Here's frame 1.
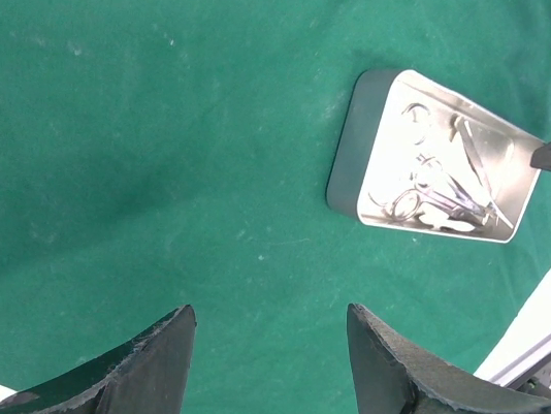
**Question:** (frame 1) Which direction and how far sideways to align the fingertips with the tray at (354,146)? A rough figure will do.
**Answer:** Lining my fingers up with the tray at (354,146) takes a sideways move of 44mm to the right.

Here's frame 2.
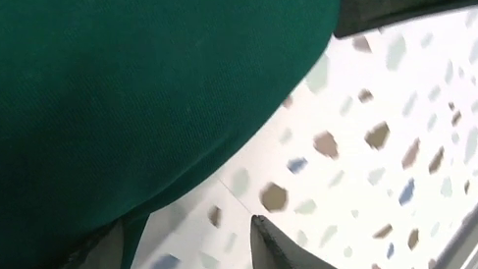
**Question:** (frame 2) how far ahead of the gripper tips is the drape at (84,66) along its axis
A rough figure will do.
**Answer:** The axial distance from the jaws to the drape at (84,66) is 9mm.

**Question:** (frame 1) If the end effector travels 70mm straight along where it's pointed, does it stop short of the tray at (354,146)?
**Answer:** yes

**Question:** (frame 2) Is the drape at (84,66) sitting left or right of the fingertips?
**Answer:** The drape at (84,66) is positioned to the gripper's left.

